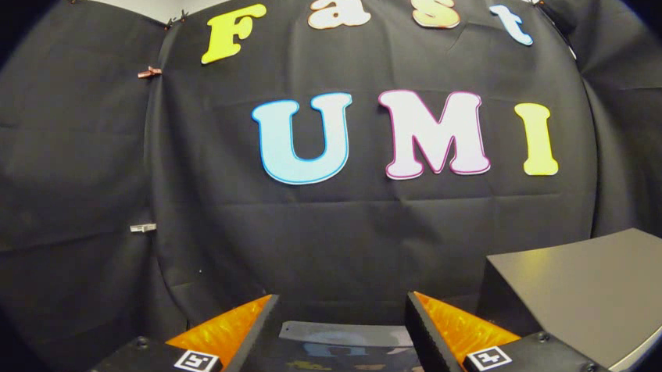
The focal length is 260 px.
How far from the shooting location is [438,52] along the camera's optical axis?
72.5cm

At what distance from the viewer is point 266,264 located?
2.682ft

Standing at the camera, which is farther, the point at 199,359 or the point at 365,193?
the point at 365,193

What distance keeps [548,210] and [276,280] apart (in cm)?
100.6

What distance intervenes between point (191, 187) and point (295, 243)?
46.4 centimetres

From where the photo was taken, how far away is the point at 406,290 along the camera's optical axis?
740mm

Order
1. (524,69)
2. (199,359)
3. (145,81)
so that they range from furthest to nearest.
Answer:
(145,81)
(524,69)
(199,359)

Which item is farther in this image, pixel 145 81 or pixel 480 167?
pixel 145 81

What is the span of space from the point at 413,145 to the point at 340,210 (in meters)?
0.322

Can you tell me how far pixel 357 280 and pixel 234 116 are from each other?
76.1 cm

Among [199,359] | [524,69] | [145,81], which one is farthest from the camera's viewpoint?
[145,81]

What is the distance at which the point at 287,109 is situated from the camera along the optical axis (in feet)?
2.642

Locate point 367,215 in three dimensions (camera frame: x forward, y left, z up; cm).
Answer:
(77.3, -11.2, -10.3)

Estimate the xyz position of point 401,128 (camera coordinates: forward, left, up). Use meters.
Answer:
(0.755, -0.215, 0.206)

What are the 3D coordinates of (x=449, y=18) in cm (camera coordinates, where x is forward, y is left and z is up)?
(70.7, -44.7, 76.6)

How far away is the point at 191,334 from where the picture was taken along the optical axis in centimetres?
8.5

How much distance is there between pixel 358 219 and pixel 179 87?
93.2 centimetres

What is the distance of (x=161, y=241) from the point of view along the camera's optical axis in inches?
32.85

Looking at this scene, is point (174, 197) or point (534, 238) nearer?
point (534, 238)

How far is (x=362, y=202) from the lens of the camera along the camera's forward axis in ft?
2.546

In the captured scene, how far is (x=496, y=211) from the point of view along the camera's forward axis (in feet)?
2.307

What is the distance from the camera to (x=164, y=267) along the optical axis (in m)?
0.829

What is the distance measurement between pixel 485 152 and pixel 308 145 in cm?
57.4
